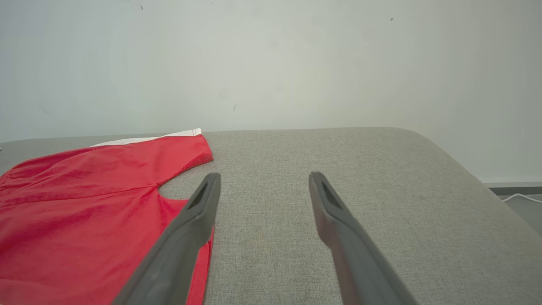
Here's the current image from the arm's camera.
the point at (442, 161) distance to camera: 36.7 centimeters
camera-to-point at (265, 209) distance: 26.3 centimeters
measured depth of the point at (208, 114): 60.1 centimeters
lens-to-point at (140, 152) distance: 35.9 centimeters
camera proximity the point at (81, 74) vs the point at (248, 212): the point at (248, 212)
